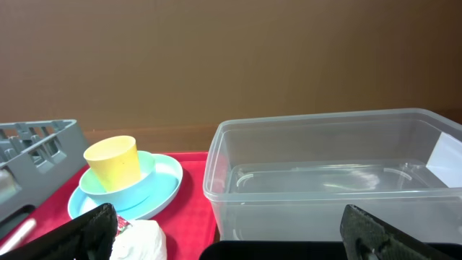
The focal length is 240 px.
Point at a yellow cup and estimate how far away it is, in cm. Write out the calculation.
Position in the image: (111, 155)
Endpoints: (94, 171), (136, 154)
Size in pixels = sqrt((136 - 94)^2 + (171 - 154)^2) = 45 px
Physical size ≈ 6.4 cm
Depth = focal length * physical size / size in pixels = 240 * 6.4 / 45 = 34.1 cm
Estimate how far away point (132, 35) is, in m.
0.565
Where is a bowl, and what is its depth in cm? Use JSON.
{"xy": [125, 198], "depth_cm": 33.8}
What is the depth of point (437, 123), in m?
0.323
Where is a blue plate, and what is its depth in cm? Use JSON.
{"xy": [167, 178], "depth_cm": 40.9}
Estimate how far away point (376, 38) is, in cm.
51.4
